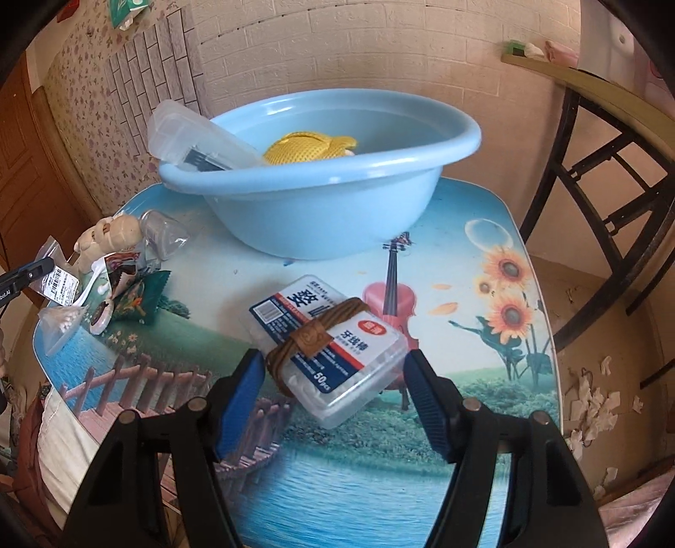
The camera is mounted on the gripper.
* **camera range to the floss pick box near <353, 356>:** 0.11m
* **range to the blue basin near <321, 169>:** 0.09m
* **the counter near <485, 321> distance to camera:** 0.15m
* **the surface at <172, 158> depth:** 0.13m
* **the floss pick box near <353, 356> ↔ the counter near <485, 321> distance:** 0.10m
* **farthest of the surface at <418, 491> and the surface at <529, 131>:** the surface at <529, 131>
